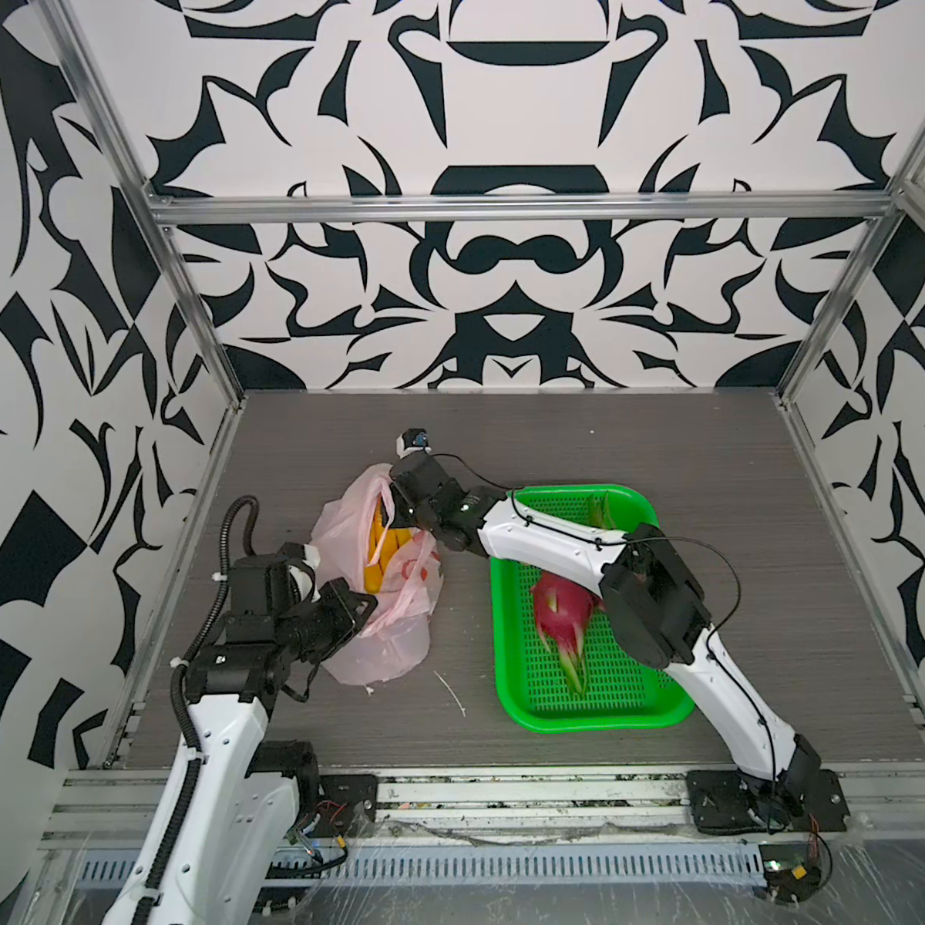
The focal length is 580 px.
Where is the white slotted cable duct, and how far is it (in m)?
(437, 864), 0.717 m
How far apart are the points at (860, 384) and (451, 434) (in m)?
0.780
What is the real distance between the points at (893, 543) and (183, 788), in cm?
104.7
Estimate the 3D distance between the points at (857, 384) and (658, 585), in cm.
71.4
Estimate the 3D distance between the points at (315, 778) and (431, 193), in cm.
86.0
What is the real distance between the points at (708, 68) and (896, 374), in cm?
57.4
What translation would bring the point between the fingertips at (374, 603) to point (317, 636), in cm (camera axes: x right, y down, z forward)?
-4.2, 0.6, -12.5
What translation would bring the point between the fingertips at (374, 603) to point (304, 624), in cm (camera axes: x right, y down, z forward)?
-5.5, -1.0, -13.6
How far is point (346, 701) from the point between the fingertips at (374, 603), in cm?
16.8
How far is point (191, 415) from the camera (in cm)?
112.5
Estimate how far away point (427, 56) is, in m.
0.805
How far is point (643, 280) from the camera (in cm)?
110.4
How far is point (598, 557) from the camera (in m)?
0.605
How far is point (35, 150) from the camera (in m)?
0.742
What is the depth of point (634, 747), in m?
0.805
